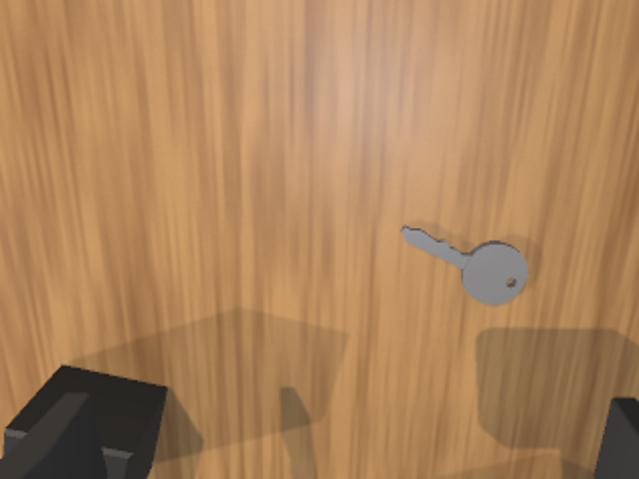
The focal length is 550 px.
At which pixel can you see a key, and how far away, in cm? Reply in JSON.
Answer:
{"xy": [480, 265], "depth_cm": 20.2}

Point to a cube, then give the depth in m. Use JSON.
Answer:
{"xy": [120, 435], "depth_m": 0.197}

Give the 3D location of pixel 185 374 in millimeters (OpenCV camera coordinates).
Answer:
(-54, 55, 227)

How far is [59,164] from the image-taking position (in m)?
0.20

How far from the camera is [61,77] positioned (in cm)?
19.1

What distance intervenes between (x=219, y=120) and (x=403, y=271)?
0.09 m

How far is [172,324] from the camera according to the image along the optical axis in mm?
219

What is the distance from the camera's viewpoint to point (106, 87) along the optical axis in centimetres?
19.1

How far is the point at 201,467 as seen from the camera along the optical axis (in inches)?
9.52

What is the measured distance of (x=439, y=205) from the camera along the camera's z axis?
0.652 feet

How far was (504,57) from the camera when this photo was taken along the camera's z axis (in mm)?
181

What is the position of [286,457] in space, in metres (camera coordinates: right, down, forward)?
(-0.014, 0.095, 0.239)

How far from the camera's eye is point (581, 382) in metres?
0.22
